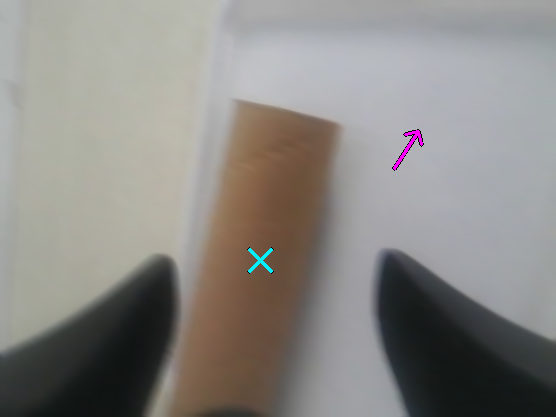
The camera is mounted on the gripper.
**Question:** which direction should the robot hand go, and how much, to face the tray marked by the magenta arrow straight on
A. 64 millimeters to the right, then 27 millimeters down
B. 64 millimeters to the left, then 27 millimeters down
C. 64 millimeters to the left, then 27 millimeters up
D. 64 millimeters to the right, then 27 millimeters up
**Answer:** D

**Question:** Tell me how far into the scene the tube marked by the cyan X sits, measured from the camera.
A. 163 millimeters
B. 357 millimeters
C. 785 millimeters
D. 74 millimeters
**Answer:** A

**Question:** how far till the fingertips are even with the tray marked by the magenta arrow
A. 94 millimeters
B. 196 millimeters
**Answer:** A

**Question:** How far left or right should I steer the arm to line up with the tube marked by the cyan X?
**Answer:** 8 millimeters to the left

